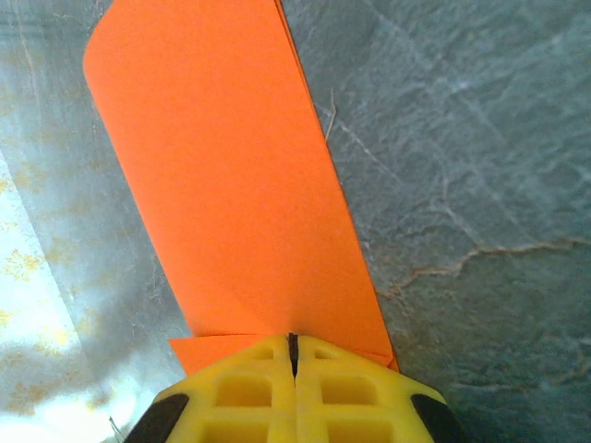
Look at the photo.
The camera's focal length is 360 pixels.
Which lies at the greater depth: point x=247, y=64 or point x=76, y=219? point x=76, y=219
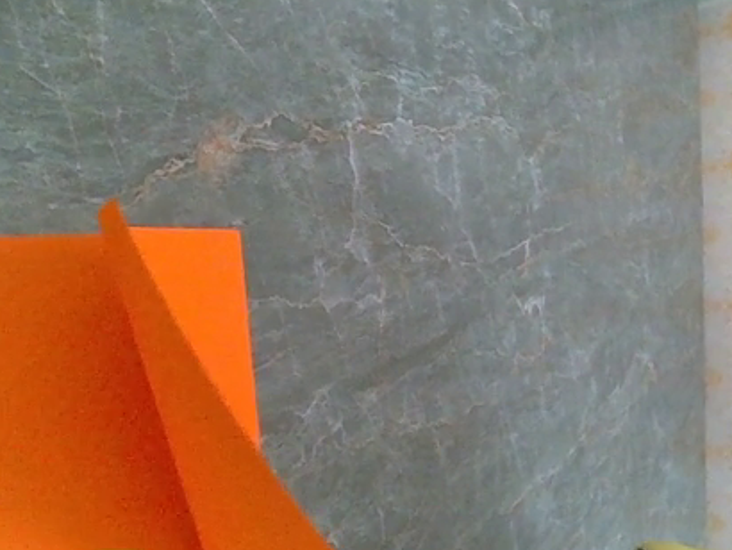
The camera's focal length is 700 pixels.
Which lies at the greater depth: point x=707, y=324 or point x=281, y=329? point x=707, y=324
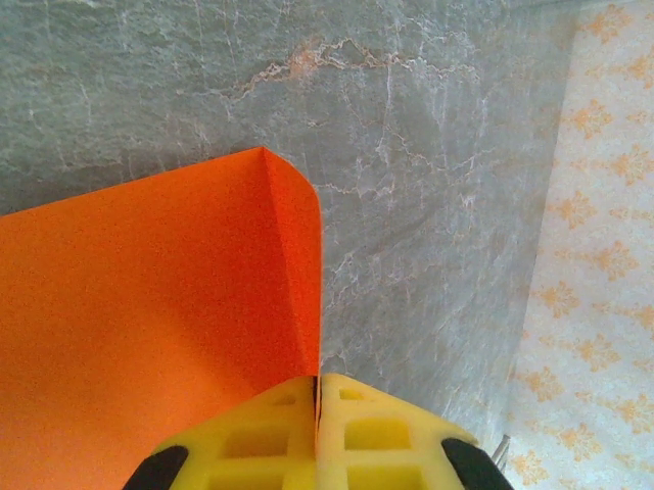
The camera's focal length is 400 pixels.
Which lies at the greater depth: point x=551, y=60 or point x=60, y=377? point x=551, y=60
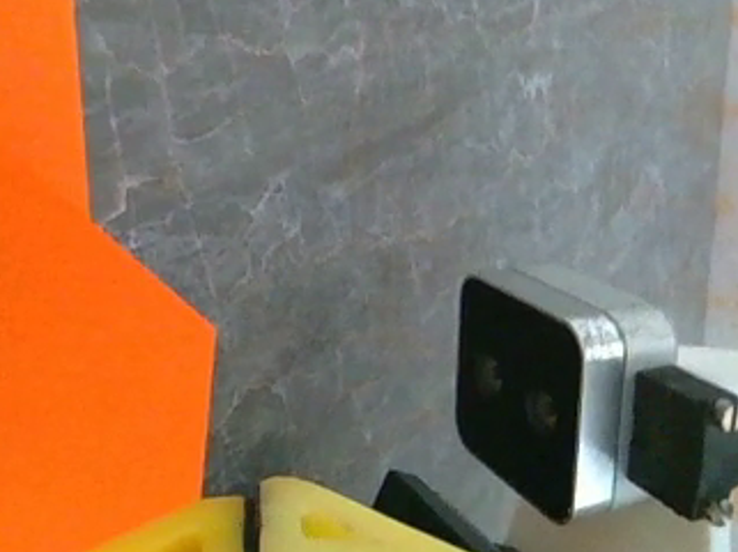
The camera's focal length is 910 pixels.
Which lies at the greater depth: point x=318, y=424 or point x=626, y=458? point x=318, y=424
